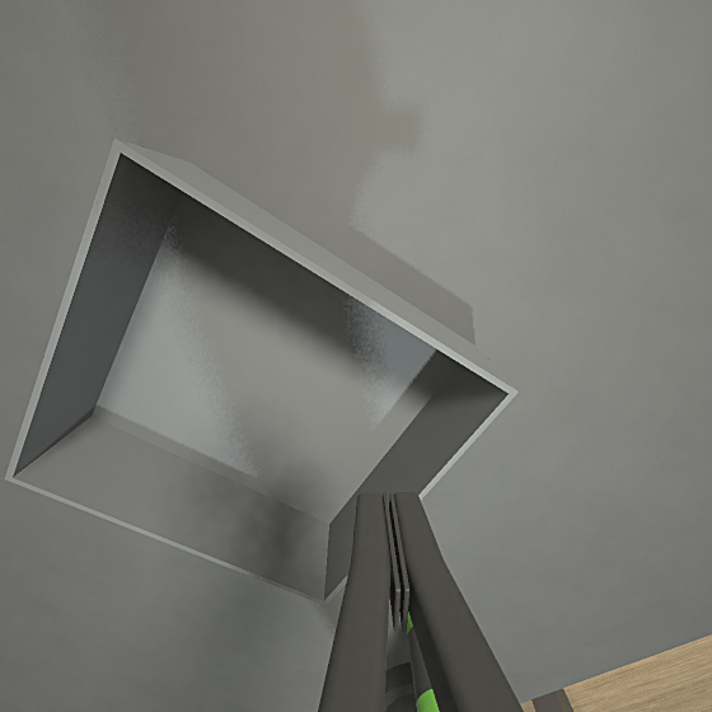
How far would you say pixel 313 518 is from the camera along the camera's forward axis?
0.269 metres

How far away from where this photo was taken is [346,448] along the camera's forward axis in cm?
24.6

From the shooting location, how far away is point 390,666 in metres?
0.350

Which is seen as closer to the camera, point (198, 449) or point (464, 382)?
point (464, 382)

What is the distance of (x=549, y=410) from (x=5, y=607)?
0.487 metres

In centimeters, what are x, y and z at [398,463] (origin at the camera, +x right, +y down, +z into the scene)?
(2.7, 6.9, 22.4)

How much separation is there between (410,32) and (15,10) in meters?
0.179

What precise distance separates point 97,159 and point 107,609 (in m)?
0.366

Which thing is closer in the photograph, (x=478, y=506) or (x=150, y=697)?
(x=478, y=506)

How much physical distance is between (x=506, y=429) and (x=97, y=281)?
25.3 centimetres

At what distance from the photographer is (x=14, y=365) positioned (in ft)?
0.731

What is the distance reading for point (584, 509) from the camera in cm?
27.4

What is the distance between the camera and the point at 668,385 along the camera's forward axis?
0.233 meters

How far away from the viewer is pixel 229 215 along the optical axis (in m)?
0.134

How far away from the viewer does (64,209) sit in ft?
0.619

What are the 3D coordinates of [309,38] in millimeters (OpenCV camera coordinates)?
(-22, -148, 162)

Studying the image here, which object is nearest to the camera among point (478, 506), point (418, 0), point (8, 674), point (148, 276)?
point (418, 0)

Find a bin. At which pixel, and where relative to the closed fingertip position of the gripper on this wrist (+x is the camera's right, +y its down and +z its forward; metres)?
(239,382), offset (-0.084, -0.026, 0.129)
